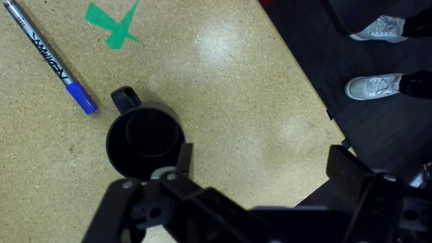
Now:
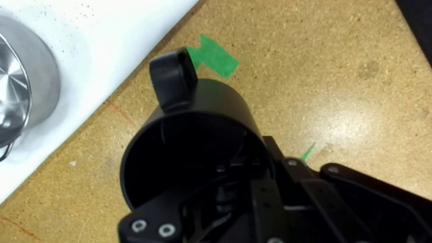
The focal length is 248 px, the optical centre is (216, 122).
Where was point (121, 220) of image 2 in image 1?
on the gripper
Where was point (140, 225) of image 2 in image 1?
on the gripper
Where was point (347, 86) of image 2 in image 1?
out of view
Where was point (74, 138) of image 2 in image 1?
out of view
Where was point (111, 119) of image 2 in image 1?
out of view
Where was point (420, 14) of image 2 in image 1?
out of view
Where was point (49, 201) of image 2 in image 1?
out of view
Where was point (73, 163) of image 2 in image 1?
out of view
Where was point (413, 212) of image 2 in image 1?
on the gripper
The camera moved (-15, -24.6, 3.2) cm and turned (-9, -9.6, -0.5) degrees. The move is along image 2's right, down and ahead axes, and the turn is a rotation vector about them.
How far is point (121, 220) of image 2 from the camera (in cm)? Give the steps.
In image 1: it moves with the camera, so can't triangulate
Estimated depth: about 8.6 cm
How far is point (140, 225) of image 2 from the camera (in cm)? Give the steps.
In image 1: it moves with the camera, so can't triangulate
Estimated depth: about 8.4 cm
